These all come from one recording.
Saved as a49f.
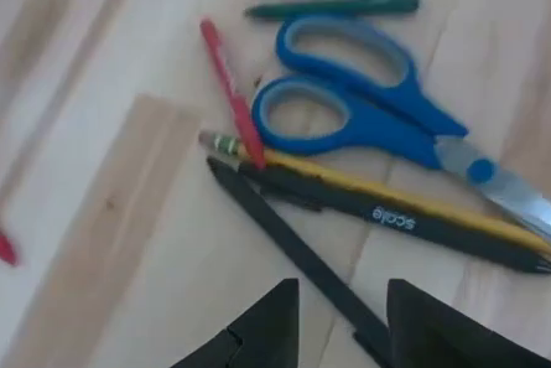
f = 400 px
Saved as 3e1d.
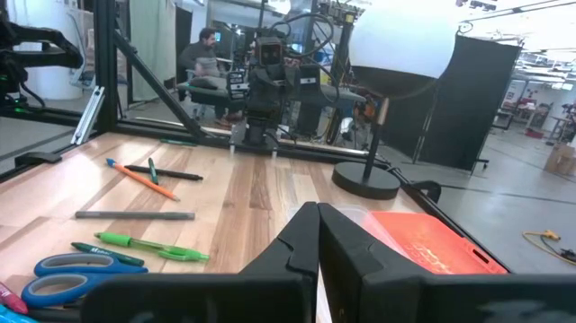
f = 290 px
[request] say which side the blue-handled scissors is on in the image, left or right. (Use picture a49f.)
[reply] right
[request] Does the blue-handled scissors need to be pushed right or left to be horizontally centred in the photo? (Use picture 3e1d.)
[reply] right
